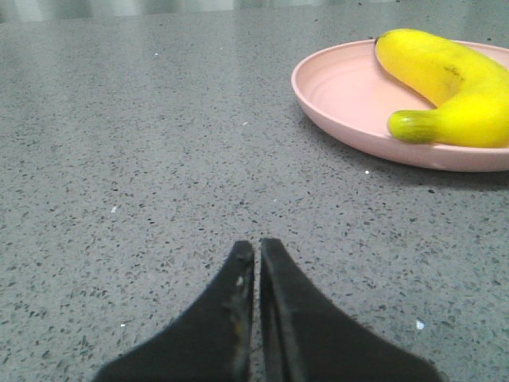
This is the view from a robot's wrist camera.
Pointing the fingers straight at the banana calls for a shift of 13 centimeters to the right and 4 centimeters up.
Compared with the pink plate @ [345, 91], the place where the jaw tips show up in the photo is lower.
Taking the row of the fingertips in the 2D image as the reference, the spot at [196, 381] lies below it.
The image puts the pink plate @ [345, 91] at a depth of 32 centimeters.
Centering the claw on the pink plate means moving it 8 centimeters to the right and 2 centimeters up.
